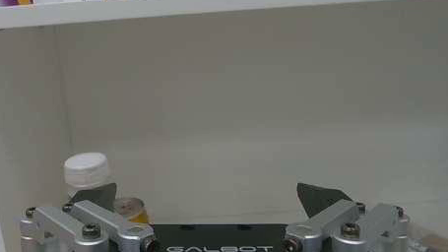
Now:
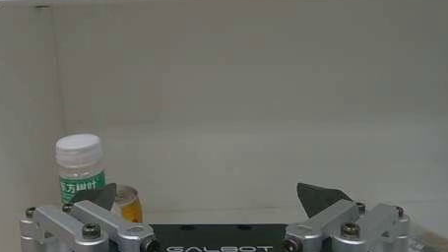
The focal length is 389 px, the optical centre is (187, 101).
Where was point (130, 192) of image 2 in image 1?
[137, 204]
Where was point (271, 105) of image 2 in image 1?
[272, 112]
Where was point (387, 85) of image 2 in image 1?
[386, 88]
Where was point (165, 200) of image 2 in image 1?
[171, 208]
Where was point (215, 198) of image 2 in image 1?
[220, 204]
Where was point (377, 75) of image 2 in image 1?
[376, 79]
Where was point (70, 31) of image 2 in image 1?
[72, 46]
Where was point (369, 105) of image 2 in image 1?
[369, 109]
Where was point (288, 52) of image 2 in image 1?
[287, 60]
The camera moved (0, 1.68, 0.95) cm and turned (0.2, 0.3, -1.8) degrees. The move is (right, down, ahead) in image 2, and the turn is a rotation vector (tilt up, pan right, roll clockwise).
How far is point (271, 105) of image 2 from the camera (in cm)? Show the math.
In image 1: (272, 112)
Lens distortion: small
Without the rotation = (272, 112) rotated by (-0.2, -0.3, 1.8) degrees = (269, 116)
Shift in y = 116 - 105 = 11 px
Pixels from centre = 116 - 101 = 15 px
Depth = (focal length * move down - pixels from centre * move ahead) / shift = (389 * 1.68 - 15 * 0.95) / 11 = (653.52 - 14.25) / 11 = 639.27 / 11 = 58.1 cm
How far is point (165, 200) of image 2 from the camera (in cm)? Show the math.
In image 1: (171, 208)
Lens distortion: small
Without the rotation = (171, 208) rotated by (-0.2, -0.3, 1.8) degrees = (166, 209)
Shift in y = 209 - 200 = 9 px, too small to triangulate
Depth by eye ~ 61.5 cm
